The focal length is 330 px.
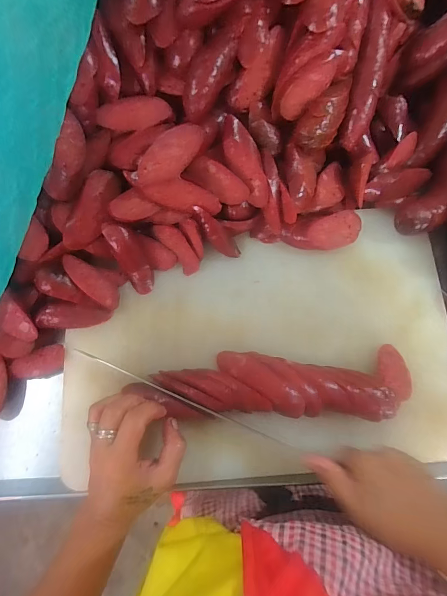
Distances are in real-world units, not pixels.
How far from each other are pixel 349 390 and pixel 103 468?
23.7cm

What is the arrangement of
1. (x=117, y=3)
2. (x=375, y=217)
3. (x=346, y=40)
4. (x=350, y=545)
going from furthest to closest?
(x=375, y=217)
(x=346, y=40)
(x=117, y=3)
(x=350, y=545)

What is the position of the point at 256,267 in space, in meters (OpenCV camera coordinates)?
(0.039, -0.036, 0.397)

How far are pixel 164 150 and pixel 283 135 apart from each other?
133 millimetres

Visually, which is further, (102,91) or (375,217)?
(375,217)

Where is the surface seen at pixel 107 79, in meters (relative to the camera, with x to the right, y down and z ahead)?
(-0.111, -0.210, 0.319)

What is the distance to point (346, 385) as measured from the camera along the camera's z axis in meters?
0.332

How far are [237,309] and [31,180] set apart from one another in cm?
24.4

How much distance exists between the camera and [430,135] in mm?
418

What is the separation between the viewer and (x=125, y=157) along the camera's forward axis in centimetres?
35.6

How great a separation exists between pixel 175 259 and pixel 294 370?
0.613 ft

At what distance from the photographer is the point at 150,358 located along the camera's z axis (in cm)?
36.6

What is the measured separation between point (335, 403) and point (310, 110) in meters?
0.300

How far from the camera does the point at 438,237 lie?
0.454m

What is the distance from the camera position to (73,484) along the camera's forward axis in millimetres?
348

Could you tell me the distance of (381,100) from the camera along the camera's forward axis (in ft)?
1.372

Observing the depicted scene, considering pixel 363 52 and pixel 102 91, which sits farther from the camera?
pixel 363 52

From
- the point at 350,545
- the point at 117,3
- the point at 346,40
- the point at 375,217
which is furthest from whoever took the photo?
the point at 375,217

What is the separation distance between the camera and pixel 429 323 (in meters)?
0.385

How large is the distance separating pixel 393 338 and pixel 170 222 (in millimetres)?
286

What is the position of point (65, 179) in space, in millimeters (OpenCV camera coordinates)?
(-156, -117, 328)

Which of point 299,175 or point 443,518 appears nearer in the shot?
point 443,518

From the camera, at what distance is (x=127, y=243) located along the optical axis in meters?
0.356
